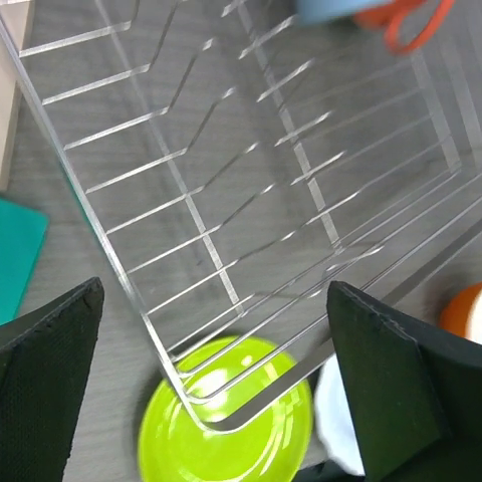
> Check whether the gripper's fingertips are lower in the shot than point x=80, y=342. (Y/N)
N
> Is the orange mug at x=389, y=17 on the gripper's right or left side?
Right
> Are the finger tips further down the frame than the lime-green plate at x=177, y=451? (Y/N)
N
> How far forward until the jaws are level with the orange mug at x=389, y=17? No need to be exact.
12 inches
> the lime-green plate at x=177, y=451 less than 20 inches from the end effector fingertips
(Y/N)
Y
